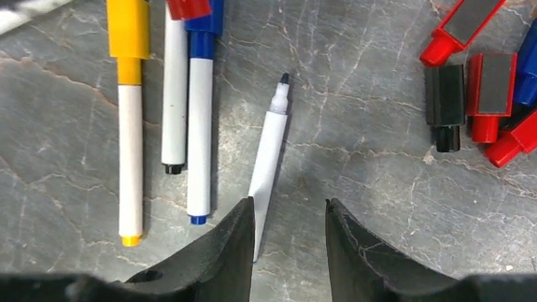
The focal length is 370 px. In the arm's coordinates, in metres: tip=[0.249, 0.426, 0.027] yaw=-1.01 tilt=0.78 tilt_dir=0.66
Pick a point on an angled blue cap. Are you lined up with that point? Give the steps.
Angled blue cap: pixel (207, 23)
Going straight down, the gripper lands at: (292, 203)
Gap right in the image ≈ -0.031 m
Gap up in the image ≈ 0.074 m
Image right, in the arm's axes = (cos(yaw), sin(yaw)) = (cos(-1.01), sin(-1.01)) = (0.532, -0.847)
Image up, in the arm's axes = (-sin(yaw), cos(yaw)) = (0.847, 0.532)
Move = gap right × image right + gap up × image up = -0.031 × (0.532, -0.847) + 0.074 × (0.847, 0.532) = (0.046, 0.066) m
Target = tip + move = (0.249, 0.426) + (0.046, 0.066) = (0.295, 0.492) m
Distance to move = √(0.046² + 0.066²) = 0.080 m
Lined up (within 0.02 m)? 0.080 ≥ 0.02, so no
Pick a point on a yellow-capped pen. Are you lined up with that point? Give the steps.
Yellow-capped pen: pixel (127, 7)
Going straight down, the gripper lands at: (292, 203)
Gap right in the image ≈ -0.065 m
Gap up in the image ≈ 0.081 m
Image right, in the arm's axes = (cos(yaw), sin(yaw)) = (cos(-1.01), sin(-1.01)) = (0.532, -0.847)
Image up, in the arm's axes = (-sin(yaw), cos(yaw)) = (0.847, 0.532)
Move = gap right × image right + gap up × image up = -0.065 × (0.532, -0.847) + 0.081 × (0.847, 0.532) = (0.034, 0.098) m
Target = tip + move = (0.249, 0.426) + (0.034, 0.098) = (0.283, 0.524) m
Distance to move = √(0.034² + 0.098²) = 0.104 m
Lined up (within 0.02 m)? 0.104 ≥ 0.02, so no
